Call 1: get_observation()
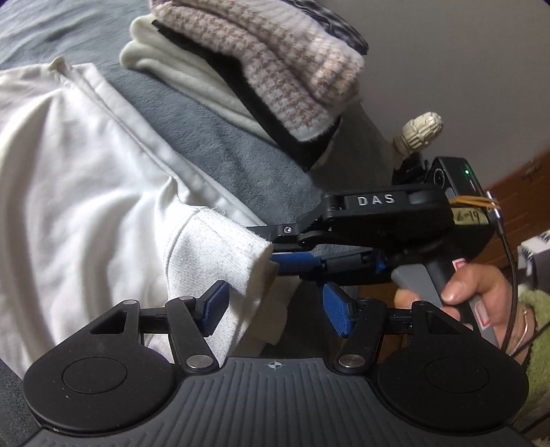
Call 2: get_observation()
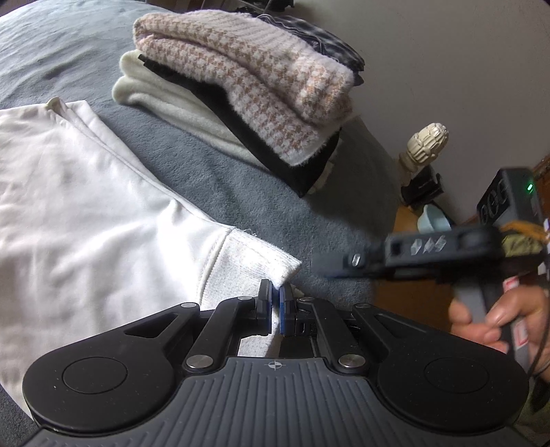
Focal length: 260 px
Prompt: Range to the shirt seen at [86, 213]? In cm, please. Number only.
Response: 18.7

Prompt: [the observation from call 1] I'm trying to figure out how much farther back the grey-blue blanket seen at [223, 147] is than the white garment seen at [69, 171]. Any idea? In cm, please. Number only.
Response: 10.2

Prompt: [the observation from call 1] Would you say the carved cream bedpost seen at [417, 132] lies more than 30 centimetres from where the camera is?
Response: Yep.

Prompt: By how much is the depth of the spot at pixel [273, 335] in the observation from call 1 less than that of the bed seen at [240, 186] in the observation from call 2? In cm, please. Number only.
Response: 8.0

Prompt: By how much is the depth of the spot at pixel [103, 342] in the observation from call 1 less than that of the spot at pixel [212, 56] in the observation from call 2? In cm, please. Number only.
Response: 16.3

